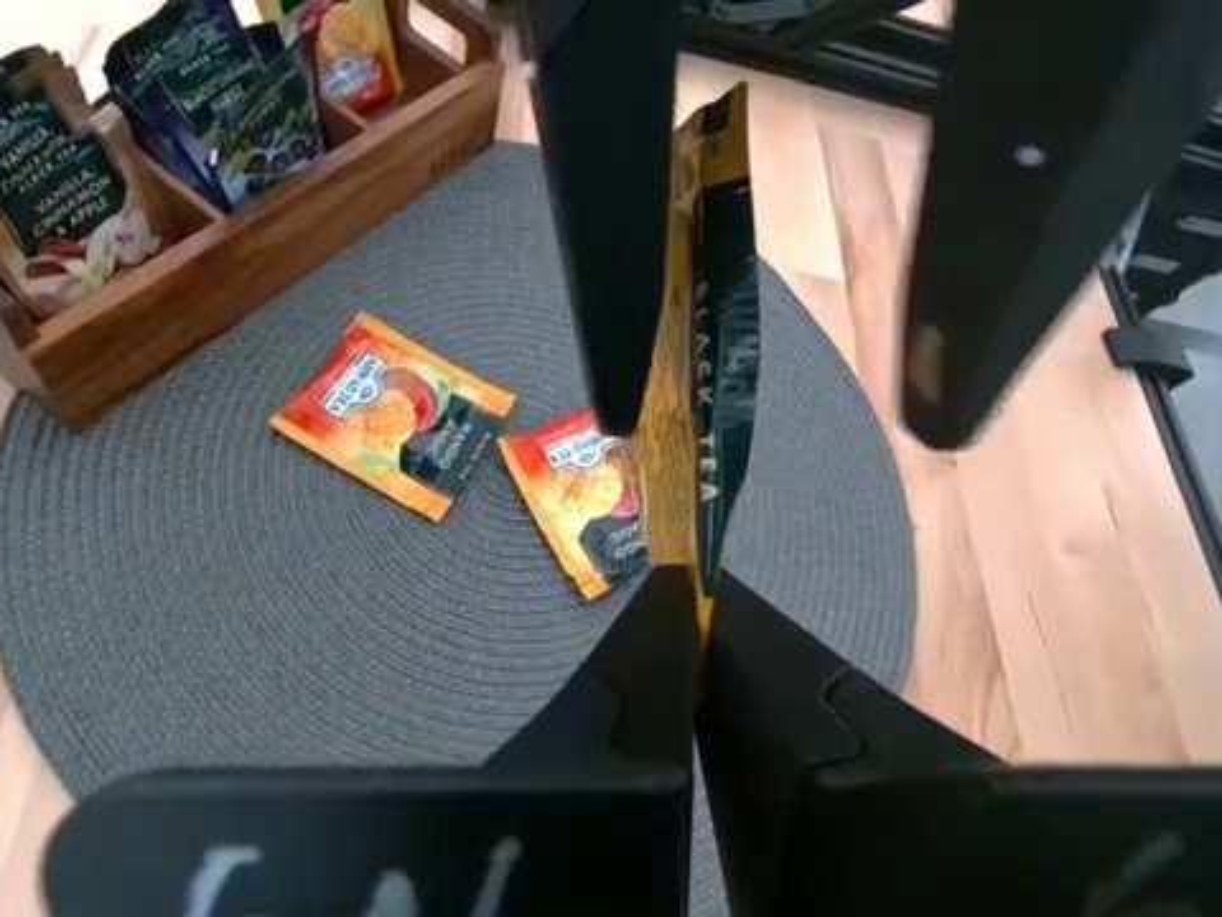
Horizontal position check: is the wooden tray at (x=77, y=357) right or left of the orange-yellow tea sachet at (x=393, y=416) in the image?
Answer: Left.
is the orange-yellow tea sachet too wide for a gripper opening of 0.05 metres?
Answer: Yes.
